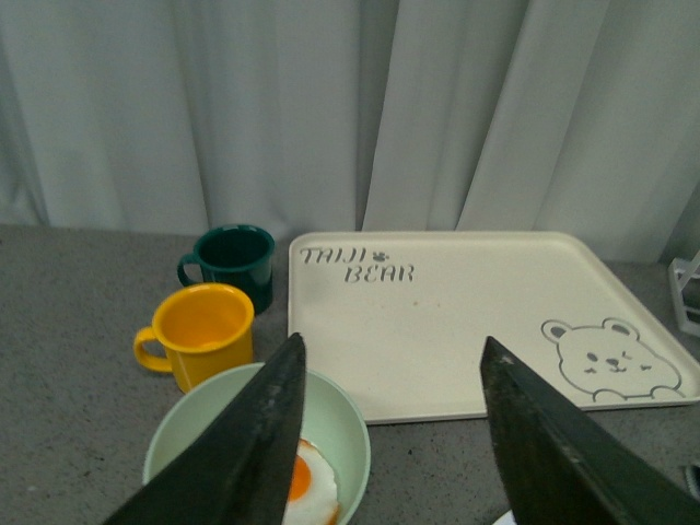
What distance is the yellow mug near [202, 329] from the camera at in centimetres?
Somewhere near 37.0 cm.

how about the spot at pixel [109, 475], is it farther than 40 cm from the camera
No.

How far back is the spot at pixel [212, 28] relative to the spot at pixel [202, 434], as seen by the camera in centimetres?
My estimate is 35.7 cm.

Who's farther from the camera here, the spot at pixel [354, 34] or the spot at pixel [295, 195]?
The spot at pixel [295, 195] is farther.

